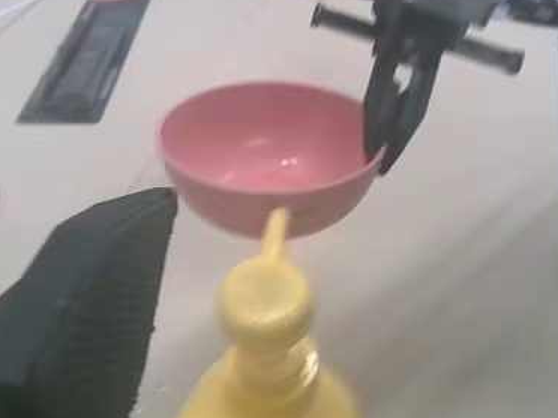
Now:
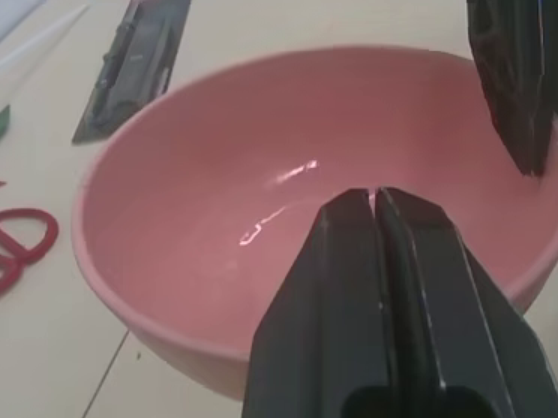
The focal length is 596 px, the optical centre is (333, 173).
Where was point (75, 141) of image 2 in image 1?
[20, 120]
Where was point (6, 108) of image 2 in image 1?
out of view
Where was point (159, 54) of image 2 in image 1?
[110, 55]
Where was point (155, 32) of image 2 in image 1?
[108, 33]
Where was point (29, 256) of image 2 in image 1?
out of view
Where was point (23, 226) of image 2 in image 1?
out of view
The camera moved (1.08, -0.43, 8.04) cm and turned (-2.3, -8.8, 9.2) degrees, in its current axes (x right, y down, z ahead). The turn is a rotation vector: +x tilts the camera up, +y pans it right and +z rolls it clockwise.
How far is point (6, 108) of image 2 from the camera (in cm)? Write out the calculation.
Same point in image 1: out of view, so can't triangulate
Depth ~ 57.3 cm
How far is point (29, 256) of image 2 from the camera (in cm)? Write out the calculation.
Same point in image 1: out of view, so can't triangulate
Depth ~ 41.9 cm
